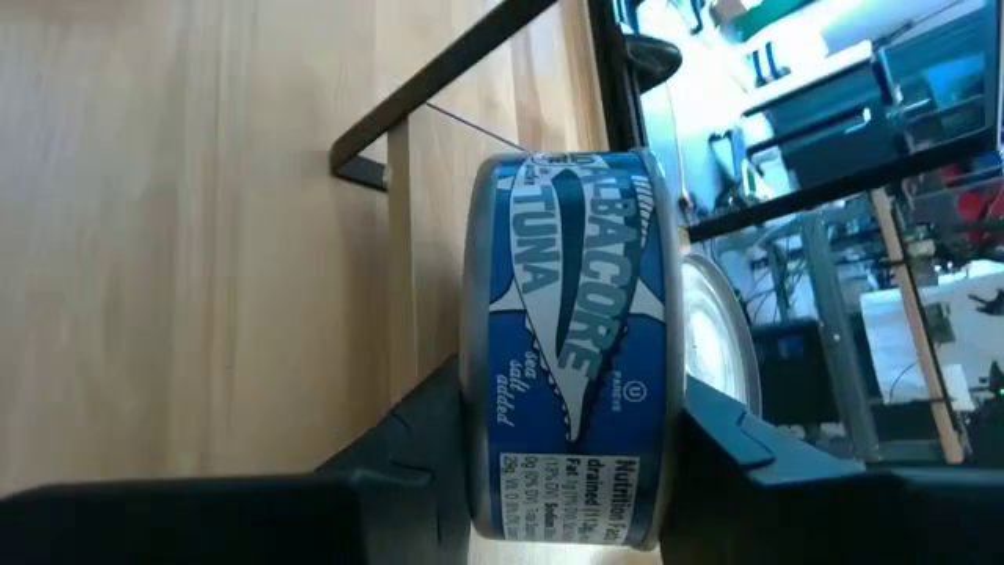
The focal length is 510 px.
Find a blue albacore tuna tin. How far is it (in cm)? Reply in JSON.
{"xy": [573, 339], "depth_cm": 7.7}
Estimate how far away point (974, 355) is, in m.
2.334
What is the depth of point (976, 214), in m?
2.628
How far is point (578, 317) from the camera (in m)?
0.077
